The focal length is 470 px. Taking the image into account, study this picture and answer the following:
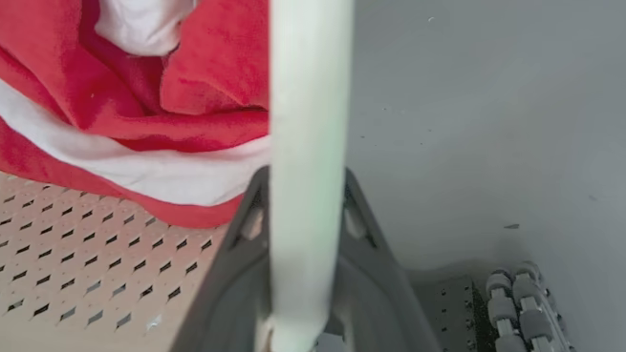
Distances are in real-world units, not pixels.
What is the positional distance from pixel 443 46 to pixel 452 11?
2.8cm

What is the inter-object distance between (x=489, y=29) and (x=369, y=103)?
117 millimetres

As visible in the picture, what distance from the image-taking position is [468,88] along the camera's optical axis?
40.5 centimetres

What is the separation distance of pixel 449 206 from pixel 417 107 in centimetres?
9.9

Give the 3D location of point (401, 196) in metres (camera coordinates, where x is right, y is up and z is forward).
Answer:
(0.084, -0.018, 0.457)

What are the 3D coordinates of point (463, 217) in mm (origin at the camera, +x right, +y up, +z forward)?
(139, -38, 449)

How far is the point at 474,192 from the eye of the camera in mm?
437

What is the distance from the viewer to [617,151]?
39.2 cm

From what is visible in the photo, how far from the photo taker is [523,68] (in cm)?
38.7

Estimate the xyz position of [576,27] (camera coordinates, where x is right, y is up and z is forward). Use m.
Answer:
(0.203, 0.116, 0.366)

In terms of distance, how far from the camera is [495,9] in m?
0.377

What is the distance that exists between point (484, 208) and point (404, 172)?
0.078 m

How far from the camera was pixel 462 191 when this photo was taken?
440mm

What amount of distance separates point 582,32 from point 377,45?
16.0 centimetres

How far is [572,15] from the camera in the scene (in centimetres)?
36.4

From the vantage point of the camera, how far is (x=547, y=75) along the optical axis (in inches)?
15.15

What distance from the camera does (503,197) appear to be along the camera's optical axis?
432 millimetres

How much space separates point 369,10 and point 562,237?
264mm
